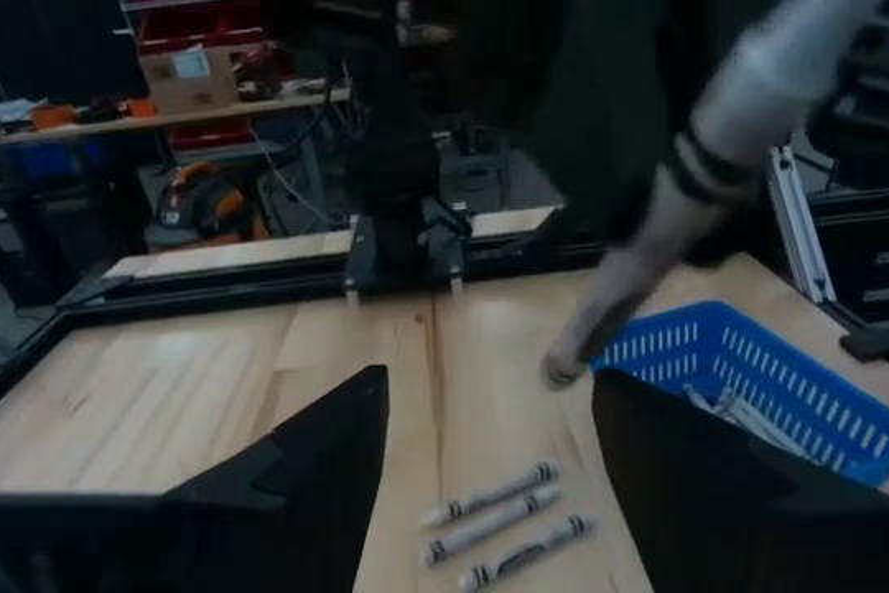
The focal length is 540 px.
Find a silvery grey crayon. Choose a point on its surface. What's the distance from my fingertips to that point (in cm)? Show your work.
Where the fingertips would meet: pixel (497, 394), depth ≈ 11.0 cm
Silvery grey crayon: pixel (456, 542), depth ≈ 29.7 cm
Forward = object depth − fingertip depth = 29.7 − 11.0 = 18.7 cm
Right of the fingertips ≈ -0.5 cm
Down from the fingertips ≈ 11.6 cm
Distance = √(forward² + right² + down²) = √(18.7² + (-0.5)² + 11.6²) = 22.0 cm
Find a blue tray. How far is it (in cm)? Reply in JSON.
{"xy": [698, 346], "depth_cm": 38.6}
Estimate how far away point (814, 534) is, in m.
0.052
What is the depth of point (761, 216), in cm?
53.0
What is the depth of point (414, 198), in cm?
51.9
